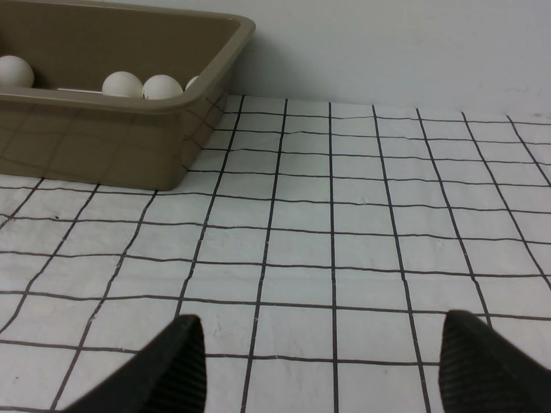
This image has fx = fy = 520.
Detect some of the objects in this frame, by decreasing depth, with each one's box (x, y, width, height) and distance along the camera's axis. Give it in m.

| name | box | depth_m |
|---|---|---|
| white ball | [143, 75, 41, 25] | 0.510 |
| white ball | [102, 71, 41, 27] | 0.510 |

